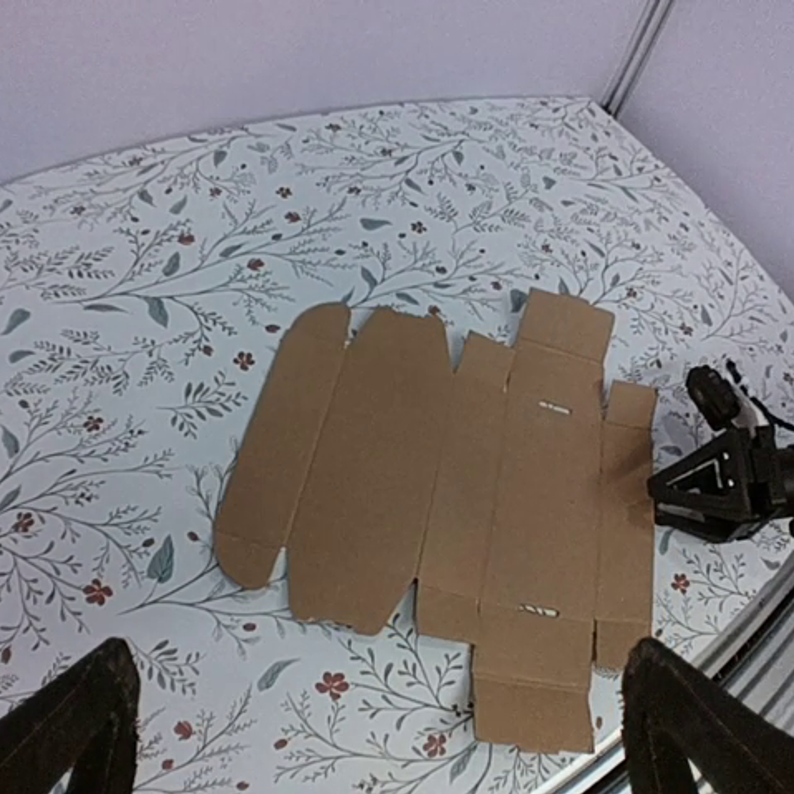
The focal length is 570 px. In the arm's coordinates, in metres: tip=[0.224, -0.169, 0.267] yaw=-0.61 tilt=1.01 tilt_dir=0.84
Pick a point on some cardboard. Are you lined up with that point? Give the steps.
Cardboard: pixel (481, 481)
Where the gripper would land if it went straight down: (297, 700)
Offset right in the image ≈ 0.129 m
Offset up in the image ≈ 0.161 m
Image right, in the arm's axes = (cos(yaw), sin(yaw)) = (cos(-0.61), sin(-0.61)) = (0.820, -0.573)
Image up, in the arm's axes = (-sin(yaw), cos(yaw)) = (0.573, 0.820)
Move = offset right × image right + offset up × image up = 0.129 × (0.820, -0.573) + 0.161 × (0.573, 0.820) = (0.198, 0.058) m
Target = tip + move = (0.224, -0.169) + (0.198, 0.058) = (0.422, -0.111) m
Distance to move = √(0.198² + 0.058²) = 0.206 m
Lined up (within 0.02 m)? 0.206 ≥ 0.02, so no
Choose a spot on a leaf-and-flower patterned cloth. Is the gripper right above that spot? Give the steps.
Leaf-and-flower patterned cloth: pixel (70, 330)
Where the gripper would land if it went straight down: (297, 700)
Offset right in the image ≈ -0.211 m
Offset up in the image ≈ 0.261 m
Image right, in the arm's axes = (cos(yaw), sin(yaw)) = (cos(-0.61), sin(-0.61)) = (0.820, -0.573)
Image up, in the arm's axes = (-sin(yaw), cos(yaw)) = (0.573, 0.820)
Move = offset right × image right + offset up × image up = -0.211 × (0.820, -0.573) + 0.261 × (0.573, 0.820) = (-0.023, 0.335) m
Target = tip + move = (0.224, -0.169) + (-0.023, 0.335) = (0.201, 0.166) m
Distance to move = √((-0.023)² + 0.335²) = 0.336 m
Lined up (within 0.02 m)? 0.336 ≥ 0.02, so no
